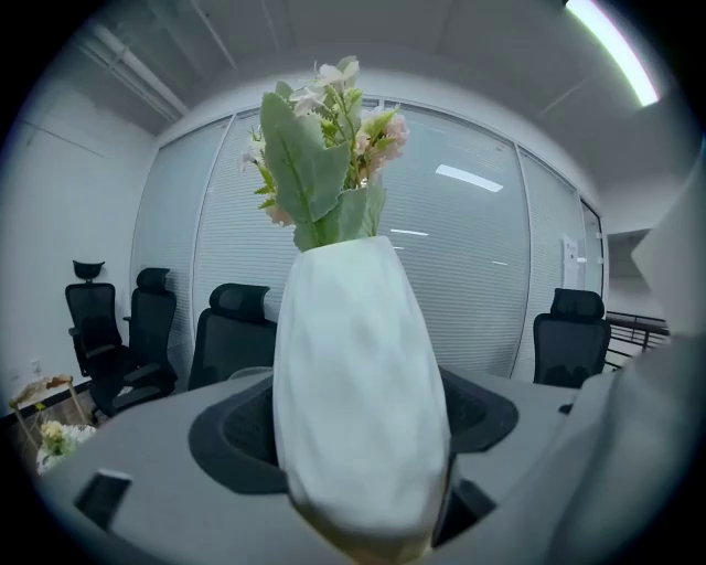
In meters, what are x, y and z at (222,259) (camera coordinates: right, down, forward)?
(-0.751, -0.140, 0.789)

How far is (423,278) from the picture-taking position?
800 mm

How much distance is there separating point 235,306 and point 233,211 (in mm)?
552

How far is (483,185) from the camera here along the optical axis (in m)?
0.769

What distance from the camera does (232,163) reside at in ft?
2.512

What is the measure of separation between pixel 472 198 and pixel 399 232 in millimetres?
509

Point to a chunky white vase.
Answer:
(359, 375)

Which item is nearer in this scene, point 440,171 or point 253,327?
point 253,327

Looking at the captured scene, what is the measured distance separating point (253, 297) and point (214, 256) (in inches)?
17.87

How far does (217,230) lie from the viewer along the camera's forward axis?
0.781m

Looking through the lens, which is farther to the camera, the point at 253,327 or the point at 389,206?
the point at 389,206

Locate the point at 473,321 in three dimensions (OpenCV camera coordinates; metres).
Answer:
(0.663, 0.208, 0.808)

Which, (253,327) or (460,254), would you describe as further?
(460,254)

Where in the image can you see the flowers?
(325, 153)

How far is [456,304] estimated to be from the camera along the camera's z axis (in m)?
0.805

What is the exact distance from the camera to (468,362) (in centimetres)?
81.9

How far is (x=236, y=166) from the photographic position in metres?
0.767

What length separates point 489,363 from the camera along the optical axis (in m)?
0.821

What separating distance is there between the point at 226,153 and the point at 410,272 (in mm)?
1378
